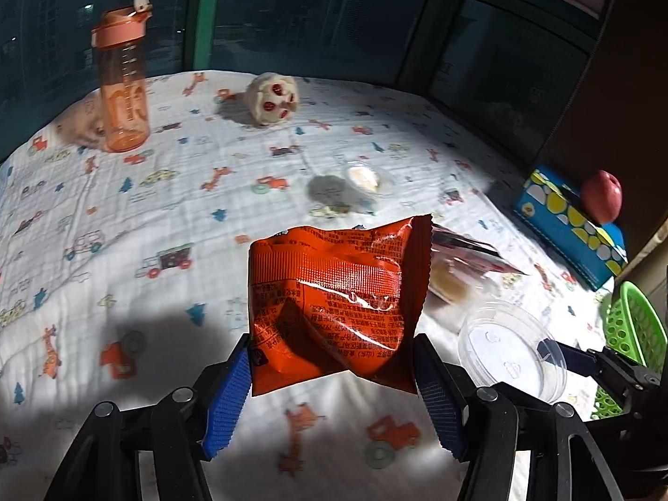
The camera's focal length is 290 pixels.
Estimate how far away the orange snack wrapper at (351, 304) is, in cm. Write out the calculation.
Real span ≈ 7.0 cm
Edges: (248, 306), (423, 304)
Span in pixels = √((423 − 248)² + (306 − 304)²) = 175 px
Distance from the camera = focal length × real span / span in pixels = 290 × 7.0 / 175 = 11.6 cm
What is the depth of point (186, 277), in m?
0.221
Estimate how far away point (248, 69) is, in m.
0.475
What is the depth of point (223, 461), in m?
0.141
